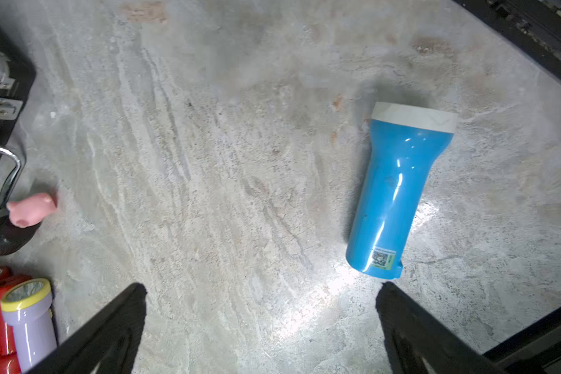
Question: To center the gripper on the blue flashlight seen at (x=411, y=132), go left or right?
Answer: Right

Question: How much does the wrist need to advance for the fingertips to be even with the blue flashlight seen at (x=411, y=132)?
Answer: 7.4 cm

